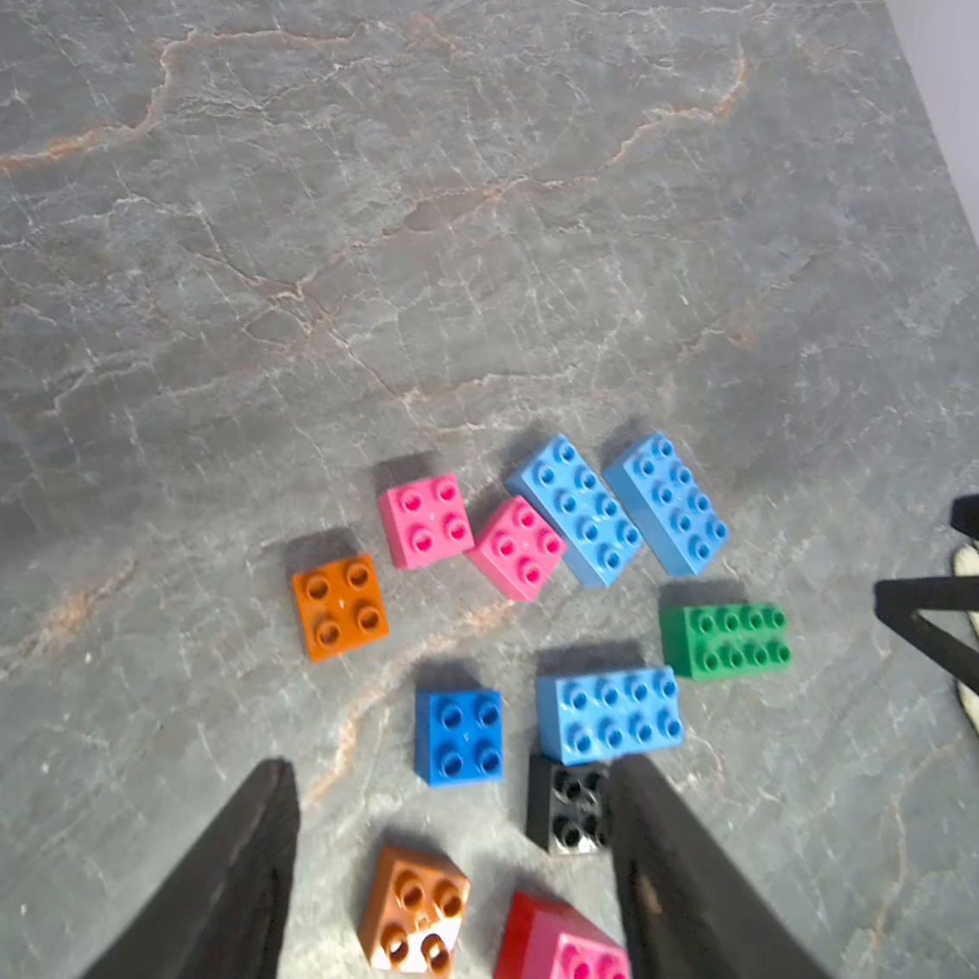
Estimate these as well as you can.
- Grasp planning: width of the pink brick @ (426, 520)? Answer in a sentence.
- Measured across, the pink brick @ (426, 520) comes to 3.5 cm.
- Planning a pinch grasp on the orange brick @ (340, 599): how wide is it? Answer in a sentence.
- Measured across, the orange brick @ (340, 599) comes to 3.2 cm.
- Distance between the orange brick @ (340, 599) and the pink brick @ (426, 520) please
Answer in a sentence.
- The 3D distance between the orange brick @ (340, 599) and the pink brick @ (426, 520) comes to 4.7 cm.
